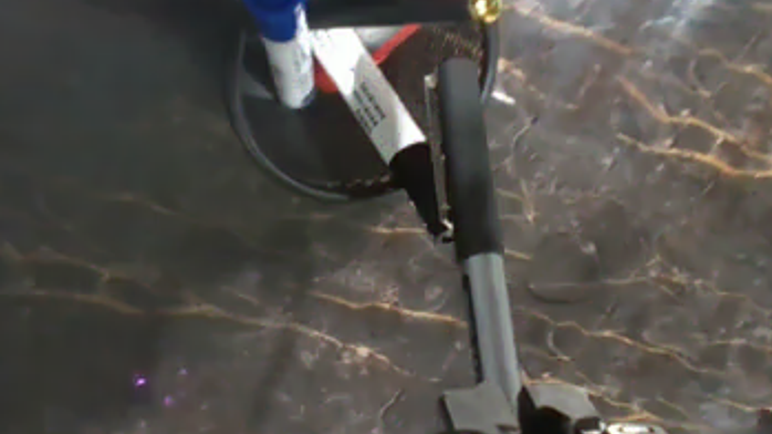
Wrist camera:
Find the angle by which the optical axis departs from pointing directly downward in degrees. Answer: roughly 32 degrees
